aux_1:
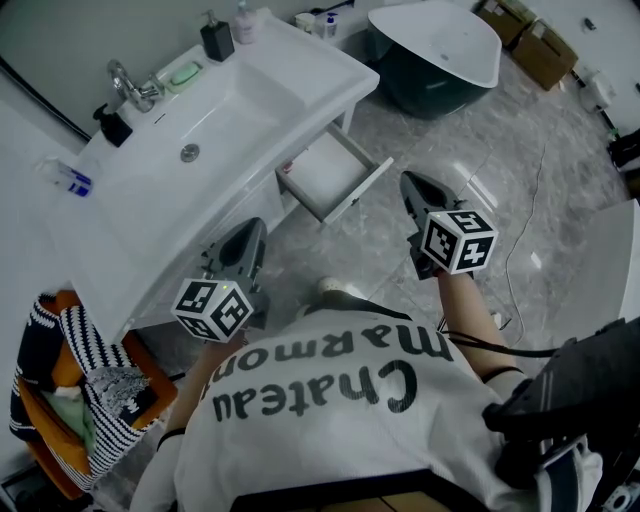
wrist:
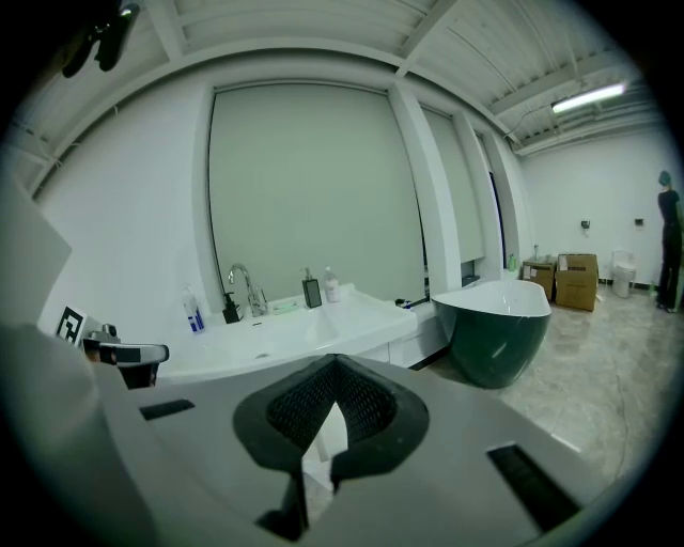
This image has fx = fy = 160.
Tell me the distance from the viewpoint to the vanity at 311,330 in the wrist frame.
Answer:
Estimated at 27.1 inches.
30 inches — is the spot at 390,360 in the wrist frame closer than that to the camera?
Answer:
Yes
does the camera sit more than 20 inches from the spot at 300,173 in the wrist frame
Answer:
Yes
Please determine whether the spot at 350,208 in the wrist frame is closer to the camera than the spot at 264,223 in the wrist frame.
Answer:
No
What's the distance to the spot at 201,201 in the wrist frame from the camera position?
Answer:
Looks like 27.7 inches.
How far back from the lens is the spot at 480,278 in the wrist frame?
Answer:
Looks like 62.4 inches.
